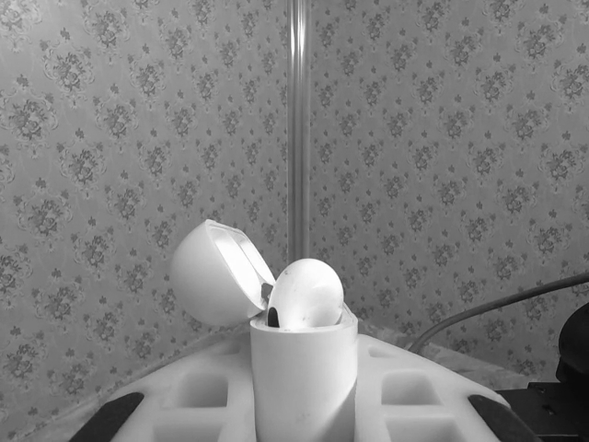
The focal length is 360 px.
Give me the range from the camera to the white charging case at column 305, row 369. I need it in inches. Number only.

2.5

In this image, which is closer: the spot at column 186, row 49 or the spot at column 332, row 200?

spot at column 186, row 49

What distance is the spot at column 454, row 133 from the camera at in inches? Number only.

27.3

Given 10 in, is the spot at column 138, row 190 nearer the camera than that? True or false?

false

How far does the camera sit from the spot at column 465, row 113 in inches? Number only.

26.7

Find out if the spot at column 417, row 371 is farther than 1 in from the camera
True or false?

true

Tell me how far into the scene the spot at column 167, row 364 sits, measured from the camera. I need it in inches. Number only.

26.0

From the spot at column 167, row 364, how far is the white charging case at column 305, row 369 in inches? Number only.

26.9

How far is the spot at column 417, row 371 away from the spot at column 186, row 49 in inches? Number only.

26.4

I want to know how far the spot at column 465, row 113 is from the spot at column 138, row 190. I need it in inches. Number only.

23.8

